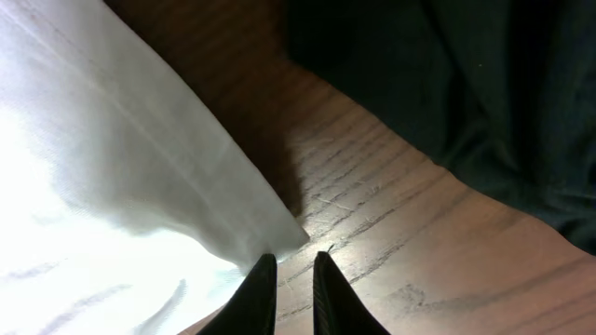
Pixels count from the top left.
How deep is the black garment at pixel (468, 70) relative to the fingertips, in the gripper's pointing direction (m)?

0.017 meters

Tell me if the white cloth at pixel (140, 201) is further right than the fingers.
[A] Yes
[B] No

B

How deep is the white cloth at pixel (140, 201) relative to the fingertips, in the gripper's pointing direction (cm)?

1.0 centimeters

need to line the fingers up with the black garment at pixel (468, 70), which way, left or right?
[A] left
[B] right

B

